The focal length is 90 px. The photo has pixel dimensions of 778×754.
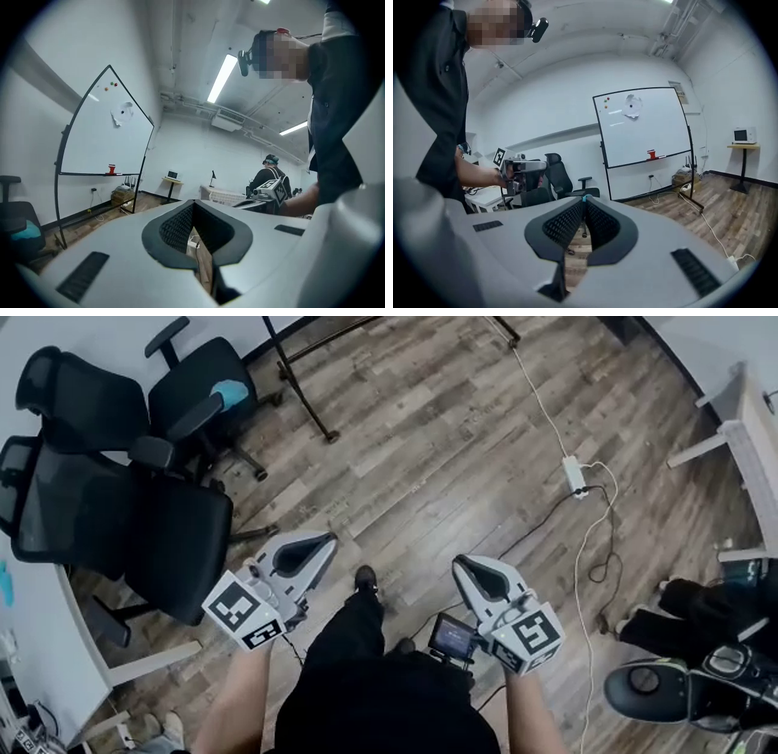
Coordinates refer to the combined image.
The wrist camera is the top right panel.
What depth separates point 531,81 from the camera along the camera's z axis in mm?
1463

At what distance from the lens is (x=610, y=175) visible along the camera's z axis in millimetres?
1458

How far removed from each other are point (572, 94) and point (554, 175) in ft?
4.44

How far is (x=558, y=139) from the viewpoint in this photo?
1527 millimetres

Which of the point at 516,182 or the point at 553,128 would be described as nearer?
the point at 516,182

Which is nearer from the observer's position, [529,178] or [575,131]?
[529,178]

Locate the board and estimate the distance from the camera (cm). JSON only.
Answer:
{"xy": [646, 126], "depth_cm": 90.8}

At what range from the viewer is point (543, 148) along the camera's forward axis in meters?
1.56

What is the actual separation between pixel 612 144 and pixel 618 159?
18.3 cm

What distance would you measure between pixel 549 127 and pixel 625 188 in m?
1.70

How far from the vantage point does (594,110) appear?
1.39 metres

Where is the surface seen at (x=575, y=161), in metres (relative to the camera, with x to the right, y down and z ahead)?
(-0.167, 0.150, 1.515)

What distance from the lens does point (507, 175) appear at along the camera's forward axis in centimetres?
20.0

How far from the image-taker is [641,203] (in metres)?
1.27

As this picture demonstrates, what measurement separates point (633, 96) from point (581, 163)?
1.22m

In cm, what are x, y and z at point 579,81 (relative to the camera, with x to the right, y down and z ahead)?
(-11.4, -129.6, 138.4)

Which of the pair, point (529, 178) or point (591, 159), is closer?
point (529, 178)

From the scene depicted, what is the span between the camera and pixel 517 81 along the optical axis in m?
1.50
